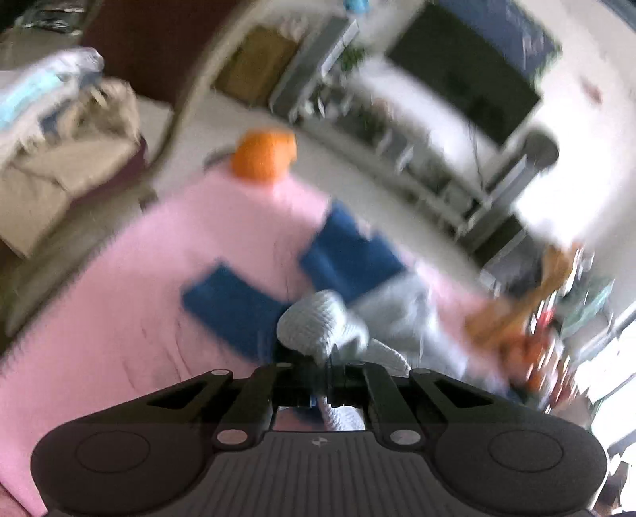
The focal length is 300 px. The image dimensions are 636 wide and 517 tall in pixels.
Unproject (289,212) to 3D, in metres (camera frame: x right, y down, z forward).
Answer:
(-0.049, -0.105, 0.449)

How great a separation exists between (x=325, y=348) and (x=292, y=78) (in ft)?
7.375

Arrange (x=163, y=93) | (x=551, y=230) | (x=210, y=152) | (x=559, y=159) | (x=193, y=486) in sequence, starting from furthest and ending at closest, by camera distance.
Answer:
(x=551, y=230), (x=559, y=159), (x=210, y=152), (x=163, y=93), (x=193, y=486)

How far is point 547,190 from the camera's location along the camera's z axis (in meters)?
1.933

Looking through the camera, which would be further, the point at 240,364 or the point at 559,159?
the point at 559,159

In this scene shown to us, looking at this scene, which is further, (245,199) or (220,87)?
(220,87)

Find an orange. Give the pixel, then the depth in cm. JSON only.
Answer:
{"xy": [264, 153], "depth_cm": 40.8}

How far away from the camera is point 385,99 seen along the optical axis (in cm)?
188.8

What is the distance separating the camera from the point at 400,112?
6.327 feet

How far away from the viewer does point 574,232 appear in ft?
6.732

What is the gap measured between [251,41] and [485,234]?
2.334 meters

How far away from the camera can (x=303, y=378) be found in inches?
3.84

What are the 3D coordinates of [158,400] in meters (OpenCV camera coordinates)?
(-0.046, 0.034, 0.070)

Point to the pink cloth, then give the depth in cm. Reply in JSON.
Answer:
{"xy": [119, 318], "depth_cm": 20.4}

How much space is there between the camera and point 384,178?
2.236m

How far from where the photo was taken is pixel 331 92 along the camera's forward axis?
188.9cm

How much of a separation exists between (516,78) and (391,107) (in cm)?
107.5

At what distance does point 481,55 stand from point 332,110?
1268mm

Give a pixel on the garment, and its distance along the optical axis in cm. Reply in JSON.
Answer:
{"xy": [318, 322], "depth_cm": 13.3}

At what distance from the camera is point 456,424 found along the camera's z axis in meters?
0.061
